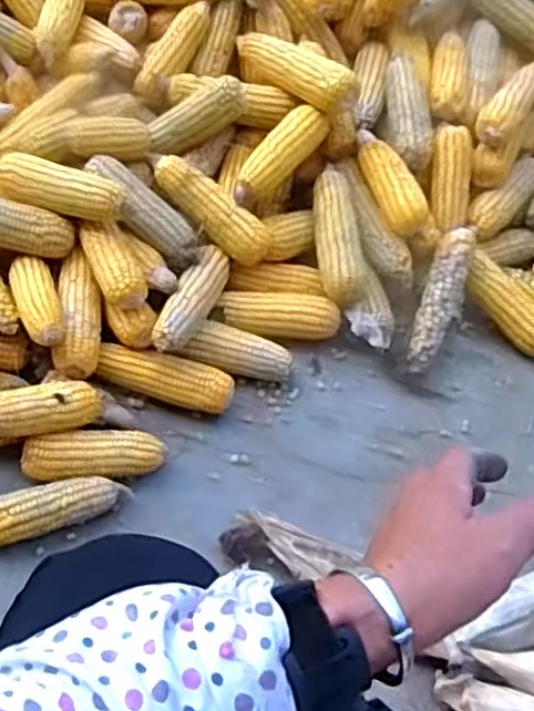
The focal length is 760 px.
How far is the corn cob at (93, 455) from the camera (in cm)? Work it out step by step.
Opposite edges: (20, 456), (166, 454)
Actual size ~ 15.9 cm
Size in the image = sqrt((166 - 20)**2 + (456 - 454)**2) = 146 px
Depth = focal length * actual size / size in the image = 760 * 15.9 / 146 = 82.8 cm
